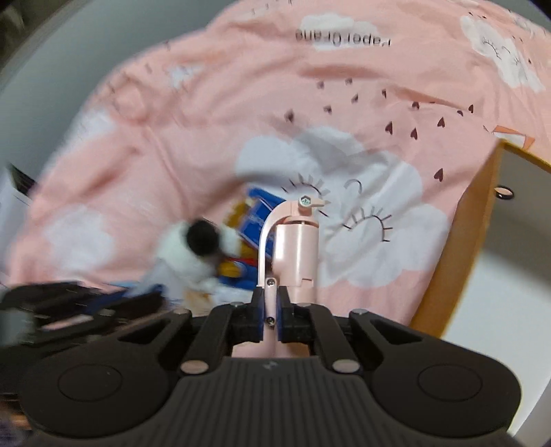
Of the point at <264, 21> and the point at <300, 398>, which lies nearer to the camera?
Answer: point at <300, 398>
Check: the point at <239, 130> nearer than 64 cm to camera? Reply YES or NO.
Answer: YES.
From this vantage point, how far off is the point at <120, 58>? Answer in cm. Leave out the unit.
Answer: 91.7
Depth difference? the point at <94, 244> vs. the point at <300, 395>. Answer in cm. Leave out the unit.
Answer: 21.4
